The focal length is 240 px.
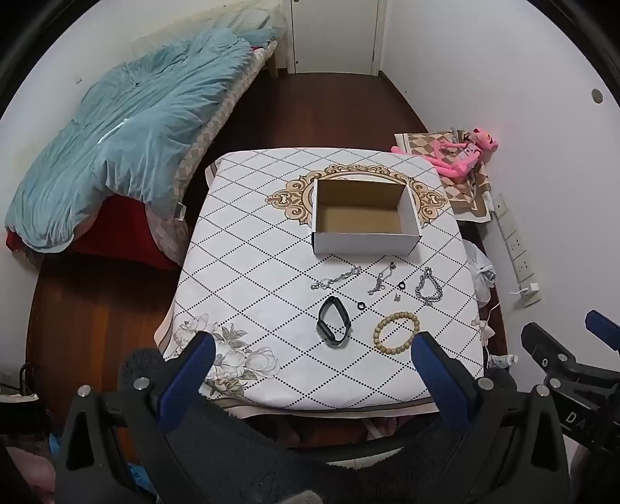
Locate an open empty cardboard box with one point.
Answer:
(364, 229)

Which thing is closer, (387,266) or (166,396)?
(166,396)

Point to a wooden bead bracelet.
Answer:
(396, 333)

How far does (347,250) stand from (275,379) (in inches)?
9.67

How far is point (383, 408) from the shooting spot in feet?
1.046

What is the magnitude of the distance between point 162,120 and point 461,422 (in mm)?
733

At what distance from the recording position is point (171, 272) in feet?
2.901

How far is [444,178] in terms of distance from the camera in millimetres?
828

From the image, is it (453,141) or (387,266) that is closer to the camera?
(387,266)

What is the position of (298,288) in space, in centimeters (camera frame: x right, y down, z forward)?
(-2.3, 4.1, 39.9)

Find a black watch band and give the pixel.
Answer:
(333, 322)

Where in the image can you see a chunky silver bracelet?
(427, 289)

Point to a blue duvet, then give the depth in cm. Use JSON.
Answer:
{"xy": [128, 128], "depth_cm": 40.8}

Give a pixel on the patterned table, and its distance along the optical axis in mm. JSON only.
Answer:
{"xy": [252, 271], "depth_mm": 413}

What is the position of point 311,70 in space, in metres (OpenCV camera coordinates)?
(-0.007, -1.986, 1.853)

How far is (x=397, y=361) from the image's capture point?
341 millimetres

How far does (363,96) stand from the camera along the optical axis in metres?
1.584

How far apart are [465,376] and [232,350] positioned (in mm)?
353

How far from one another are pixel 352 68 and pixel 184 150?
7.398 feet

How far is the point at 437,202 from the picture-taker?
0.484 metres

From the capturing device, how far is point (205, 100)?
1.948ft

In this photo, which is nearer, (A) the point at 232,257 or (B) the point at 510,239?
(A) the point at 232,257

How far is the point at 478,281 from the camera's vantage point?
27.26 inches
